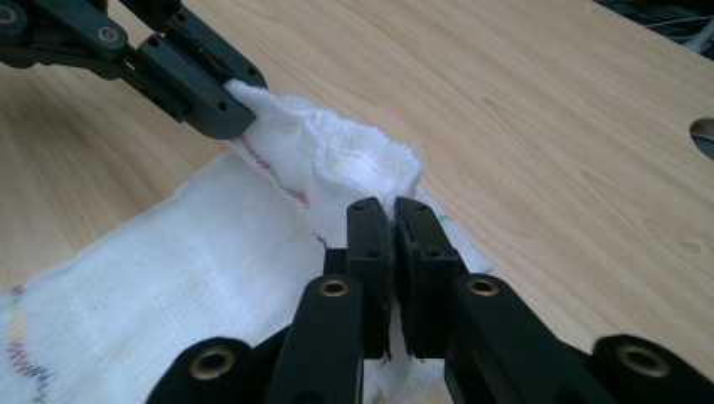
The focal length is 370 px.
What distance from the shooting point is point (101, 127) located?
0.209m

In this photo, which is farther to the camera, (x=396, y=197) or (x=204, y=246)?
(x=204, y=246)

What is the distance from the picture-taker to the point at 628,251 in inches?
7.30

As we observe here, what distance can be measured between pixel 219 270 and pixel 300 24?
20.2 cm

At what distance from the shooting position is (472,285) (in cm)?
6.8

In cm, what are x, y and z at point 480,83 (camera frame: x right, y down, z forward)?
(8.6, -8.1, 25.1)

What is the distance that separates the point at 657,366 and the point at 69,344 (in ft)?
0.615

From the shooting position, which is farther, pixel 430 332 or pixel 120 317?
pixel 120 317

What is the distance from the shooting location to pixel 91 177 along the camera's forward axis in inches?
7.47

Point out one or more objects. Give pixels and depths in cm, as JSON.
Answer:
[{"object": "cloth", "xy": [202, 278], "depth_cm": 15.7}]

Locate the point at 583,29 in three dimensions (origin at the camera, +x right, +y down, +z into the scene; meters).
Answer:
(0.186, -0.141, 0.297)

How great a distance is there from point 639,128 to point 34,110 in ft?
1.223

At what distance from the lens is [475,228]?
18.8 centimetres

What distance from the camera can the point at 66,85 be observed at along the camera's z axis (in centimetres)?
22.5

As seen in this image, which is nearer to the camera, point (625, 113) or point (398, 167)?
point (398, 167)

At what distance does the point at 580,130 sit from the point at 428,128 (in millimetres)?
99

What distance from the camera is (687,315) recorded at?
16.9cm

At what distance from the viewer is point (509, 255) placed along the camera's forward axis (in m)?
0.180
